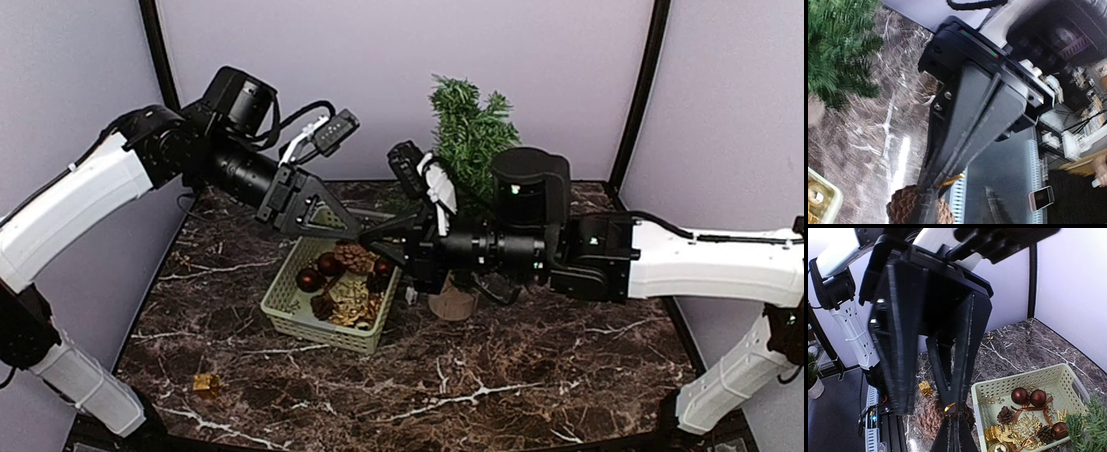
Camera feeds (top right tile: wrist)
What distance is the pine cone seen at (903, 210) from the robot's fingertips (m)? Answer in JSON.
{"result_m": 0.031}
